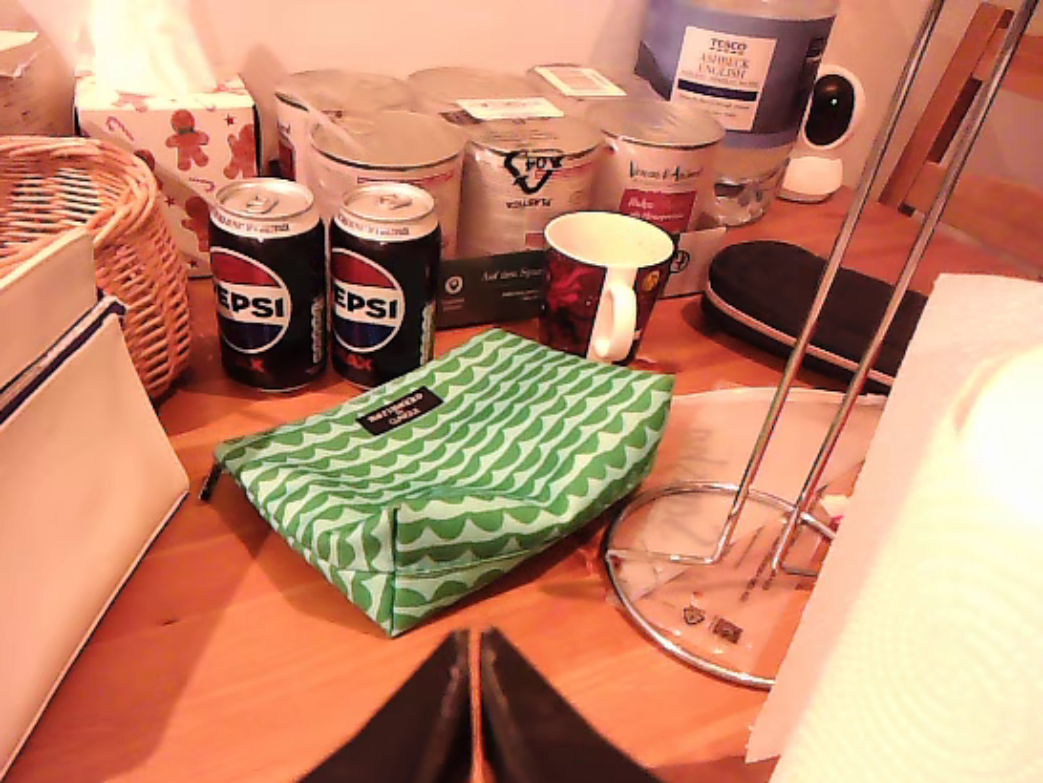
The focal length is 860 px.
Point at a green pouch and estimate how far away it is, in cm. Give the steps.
Position in the image: (451, 461)
Opposite edges: (290, 546), (673, 386)
Size in the image = sqrt((673 - 290)^2 + (546 - 386)^2) = 415 px
Actual size ≈ 21.9 cm
Distance = focal length * actual size / size in the image = 860 * 21.9 / 415 = 45.4 cm
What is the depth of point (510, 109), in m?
0.607
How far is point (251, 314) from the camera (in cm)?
49.9
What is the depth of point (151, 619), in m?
0.384
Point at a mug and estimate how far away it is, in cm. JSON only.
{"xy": [604, 277], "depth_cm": 53.5}
